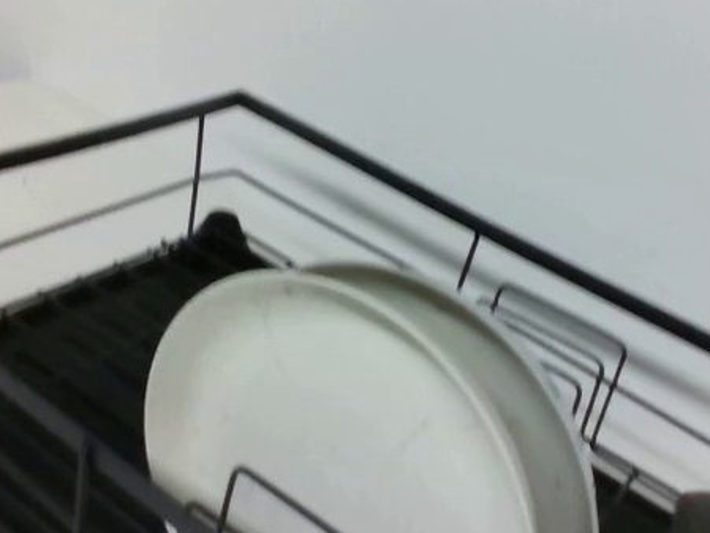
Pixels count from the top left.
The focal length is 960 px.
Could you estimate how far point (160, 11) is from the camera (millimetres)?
713
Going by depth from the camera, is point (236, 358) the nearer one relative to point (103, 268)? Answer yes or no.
yes
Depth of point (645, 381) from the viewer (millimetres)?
580
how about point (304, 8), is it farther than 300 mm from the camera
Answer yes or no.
yes
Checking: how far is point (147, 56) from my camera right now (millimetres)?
738
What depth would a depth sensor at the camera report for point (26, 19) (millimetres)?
800
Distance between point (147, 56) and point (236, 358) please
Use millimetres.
405
